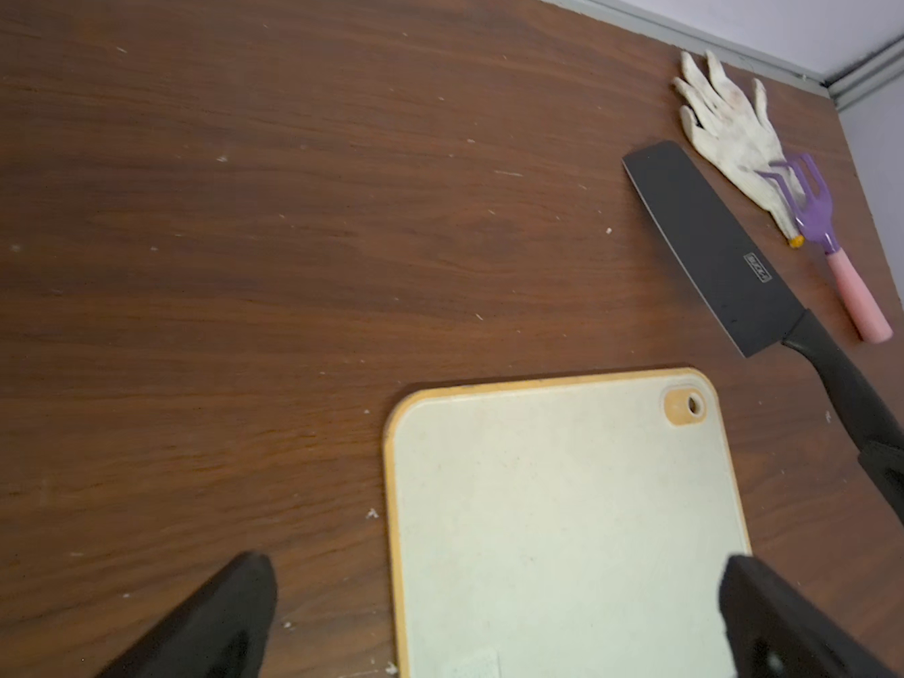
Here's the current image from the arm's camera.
1. Along the direction of approach, how far does the knife at (749,299) lie ahead of the tips (cm)?
24.3
2. Along the direction of approach, how far does the cutting board at (565,513) lie ahead of the tips (cm)?
12.7
3. Is the knife at (749,299) positioned to the left or right of the gripper in this frame?
right
4. The cutting board at (565,513), relative to the gripper: left side or right side?
right
